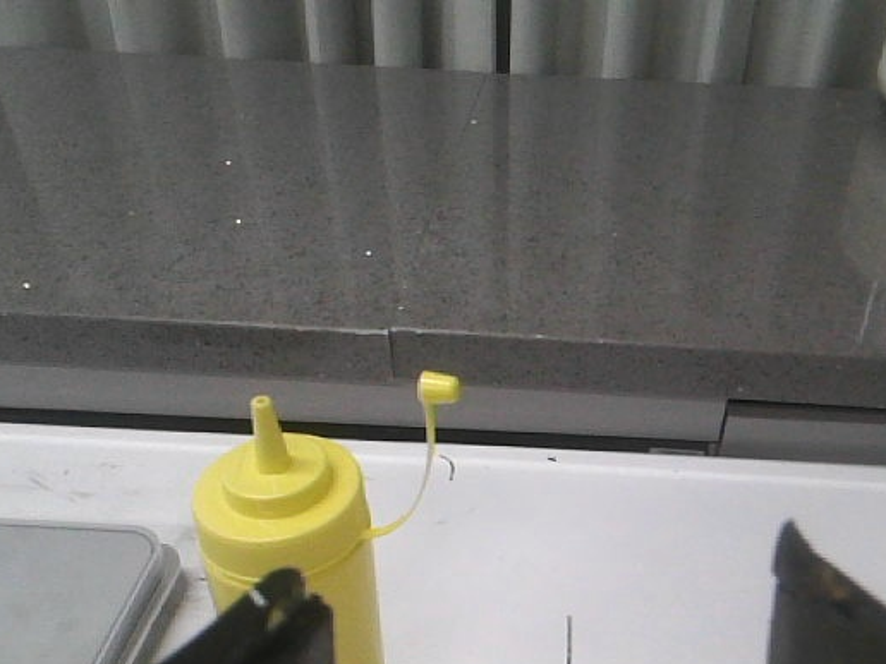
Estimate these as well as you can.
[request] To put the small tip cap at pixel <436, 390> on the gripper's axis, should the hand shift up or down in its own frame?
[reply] down
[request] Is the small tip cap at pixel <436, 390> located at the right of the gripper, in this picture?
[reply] no
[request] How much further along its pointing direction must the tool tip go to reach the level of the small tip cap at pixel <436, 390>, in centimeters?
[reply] about 15.2 centimeters
